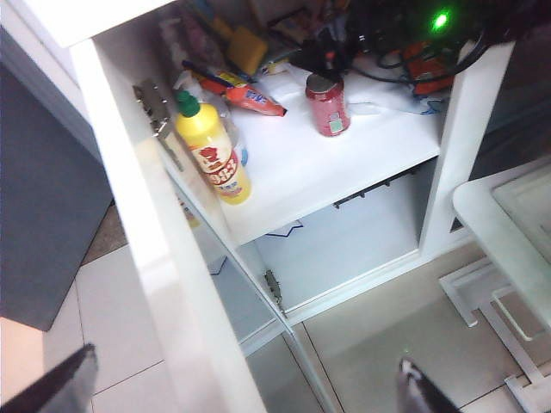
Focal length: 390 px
Operator: I need to know which of the table @ (x=508, y=233) and the point at (x=443, y=255) is farther from the camera.
Robot: the point at (x=443, y=255)
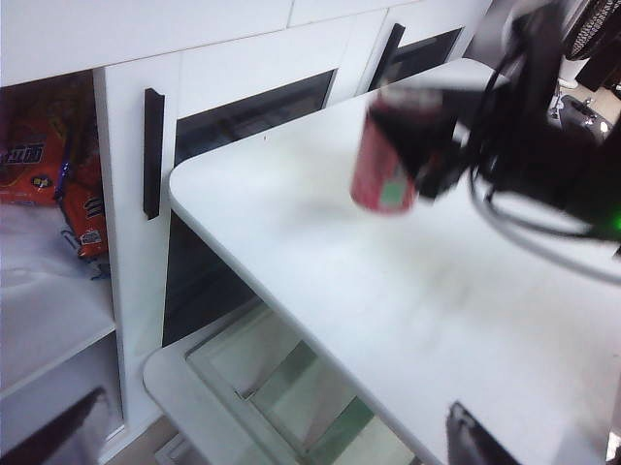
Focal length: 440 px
Operator: I need to know which of the point at (x=142, y=415) and the white table @ (x=408, y=301) is farther from the camera.
Robot: the point at (x=142, y=415)
